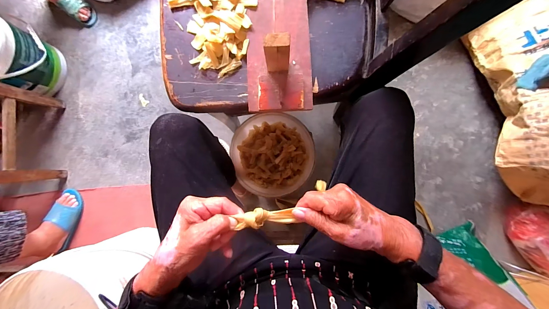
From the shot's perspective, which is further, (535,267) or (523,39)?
(535,267)

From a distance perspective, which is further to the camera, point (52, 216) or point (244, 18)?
point (52, 216)

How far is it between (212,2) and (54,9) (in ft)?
3.027

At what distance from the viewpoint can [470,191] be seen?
823 millimetres

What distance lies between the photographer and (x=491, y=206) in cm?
80.8

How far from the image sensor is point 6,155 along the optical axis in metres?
0.698

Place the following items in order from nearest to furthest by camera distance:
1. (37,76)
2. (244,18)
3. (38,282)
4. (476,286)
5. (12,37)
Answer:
(476,286) < (244,18) < (38,282) < (12,37) < (37,76)

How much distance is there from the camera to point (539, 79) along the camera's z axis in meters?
0.595

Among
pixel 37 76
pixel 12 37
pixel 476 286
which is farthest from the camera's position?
pixel 37 76

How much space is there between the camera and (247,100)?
0.435 m

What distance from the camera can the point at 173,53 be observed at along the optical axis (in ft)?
1.490

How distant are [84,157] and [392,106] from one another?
105.2cm

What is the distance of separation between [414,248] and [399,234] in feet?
0.065

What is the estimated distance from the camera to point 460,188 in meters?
0.823

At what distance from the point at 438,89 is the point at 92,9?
134.4 centimetres

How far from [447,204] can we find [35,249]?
1420 mm

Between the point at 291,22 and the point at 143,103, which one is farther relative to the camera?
the point at 143,103

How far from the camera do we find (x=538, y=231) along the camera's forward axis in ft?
2.417

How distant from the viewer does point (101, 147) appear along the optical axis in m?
0.877

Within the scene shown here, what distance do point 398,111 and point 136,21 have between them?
101.5cm

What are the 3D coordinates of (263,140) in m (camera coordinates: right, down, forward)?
(-0.035, -0.044, 0.705)

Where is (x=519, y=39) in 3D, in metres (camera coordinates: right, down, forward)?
(0.704, -0.330, 0.664)

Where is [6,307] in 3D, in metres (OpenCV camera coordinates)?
(-0.615, 0.351, 0.530)
